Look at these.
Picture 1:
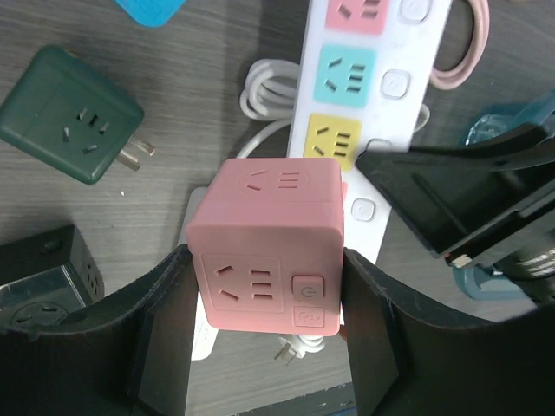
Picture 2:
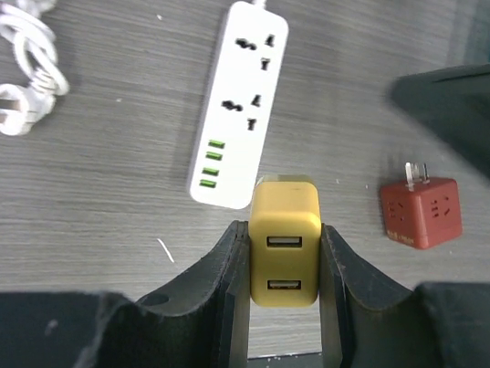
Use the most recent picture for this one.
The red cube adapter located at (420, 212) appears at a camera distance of 0.324 metres.
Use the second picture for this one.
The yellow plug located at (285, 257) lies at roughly 0.126 metres from the camera.
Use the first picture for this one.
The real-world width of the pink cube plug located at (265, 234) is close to 0.057 metres.
